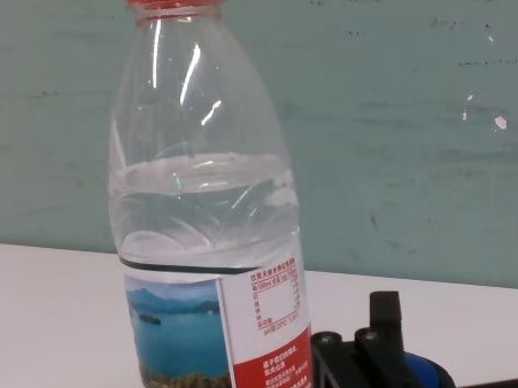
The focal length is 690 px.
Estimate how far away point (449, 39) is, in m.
0.486
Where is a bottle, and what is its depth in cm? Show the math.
Pixel: (206, 209)
Endpoints: (112, 220), (295, 198)
Size in pixels = sqrt((295 - 112)^2 + (220 - 198)^2) = 184 px
Physical size: about 6.1 cm
Distance from the camera = focal length * physical size / size in pixels = 690 * 6.1 / 184 = 22.9 cm
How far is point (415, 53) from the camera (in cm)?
49.9
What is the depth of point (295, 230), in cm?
24.4
